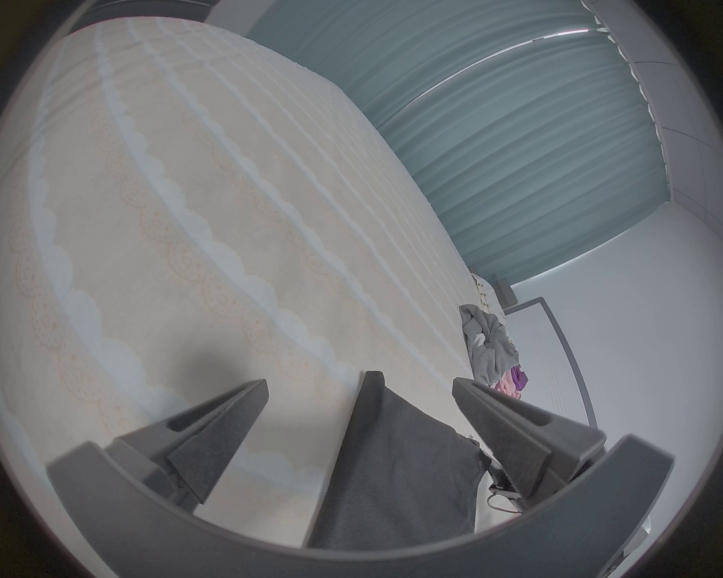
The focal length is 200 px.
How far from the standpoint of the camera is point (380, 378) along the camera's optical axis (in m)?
0.157

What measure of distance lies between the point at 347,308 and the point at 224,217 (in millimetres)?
118

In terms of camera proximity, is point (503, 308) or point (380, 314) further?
point (503, 308)

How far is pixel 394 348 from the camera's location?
0.658ft

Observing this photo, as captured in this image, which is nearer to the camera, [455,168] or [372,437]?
[372,437]

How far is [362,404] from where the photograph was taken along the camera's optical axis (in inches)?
5.31

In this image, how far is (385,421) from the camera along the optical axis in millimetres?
133

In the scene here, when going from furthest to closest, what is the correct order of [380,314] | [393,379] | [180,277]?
[380,314] > [393,379] > [180,277]

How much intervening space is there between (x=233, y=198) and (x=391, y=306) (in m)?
0.190

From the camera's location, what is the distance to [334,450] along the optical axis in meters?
0.105

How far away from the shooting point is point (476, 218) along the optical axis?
1.315m

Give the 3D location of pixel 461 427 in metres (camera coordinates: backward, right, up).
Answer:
(-0.261, 0.168, -0.230)

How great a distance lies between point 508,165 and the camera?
1007mm

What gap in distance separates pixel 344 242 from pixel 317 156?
0.148 m

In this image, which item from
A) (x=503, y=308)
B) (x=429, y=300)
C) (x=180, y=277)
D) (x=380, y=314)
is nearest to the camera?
(x=180, y=277)

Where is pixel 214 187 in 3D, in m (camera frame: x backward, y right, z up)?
(-0.109, -0.103, 0.073)

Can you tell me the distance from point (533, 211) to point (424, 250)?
4.637ft

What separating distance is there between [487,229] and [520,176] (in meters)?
0.480

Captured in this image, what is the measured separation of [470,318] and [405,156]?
1.218 meters

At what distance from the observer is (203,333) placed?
8.0cm

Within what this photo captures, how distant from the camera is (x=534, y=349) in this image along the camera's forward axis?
983 mm

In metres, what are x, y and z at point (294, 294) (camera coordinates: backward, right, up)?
(-0.133, -0.046, -0.003)

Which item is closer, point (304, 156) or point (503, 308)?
point (304, 156)
